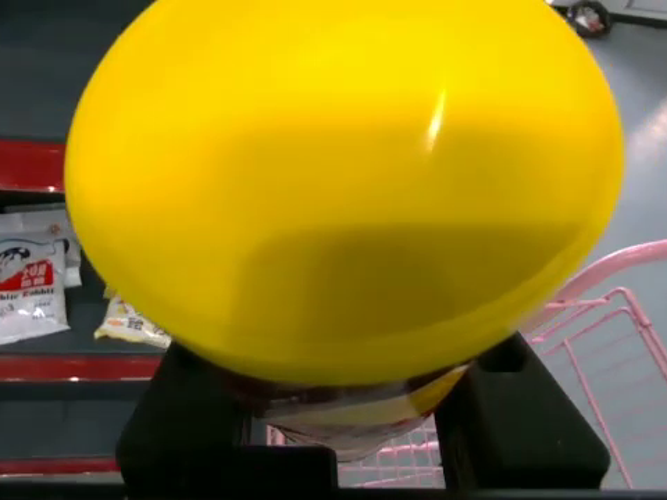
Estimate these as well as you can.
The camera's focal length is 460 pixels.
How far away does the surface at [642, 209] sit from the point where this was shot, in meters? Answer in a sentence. The surface at [642, 209] appears at a camera distance of 2.064 meters.
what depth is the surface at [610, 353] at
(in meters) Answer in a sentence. The z-distance from the camera to the surface at [610, 353] is 1.521 meters.
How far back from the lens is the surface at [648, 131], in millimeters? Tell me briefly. The surface at [648, 131] sits 2518 millimeters from the camera.
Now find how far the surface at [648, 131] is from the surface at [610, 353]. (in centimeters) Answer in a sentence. A straight line from the surface at [610, 353] to the surface at [648, 131] would be 157.1 centimeters long.
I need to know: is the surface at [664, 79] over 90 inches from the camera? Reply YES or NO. YES.
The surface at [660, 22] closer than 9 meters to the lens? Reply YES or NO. YES.
